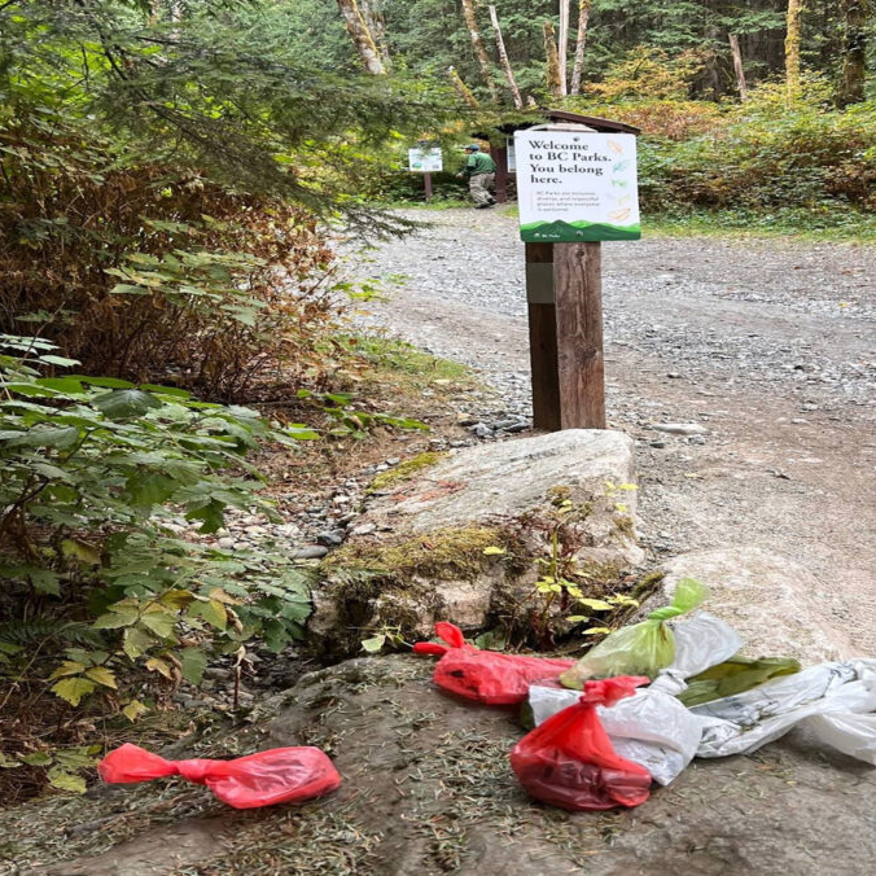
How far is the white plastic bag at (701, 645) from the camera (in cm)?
263.7
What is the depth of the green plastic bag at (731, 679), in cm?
251.2
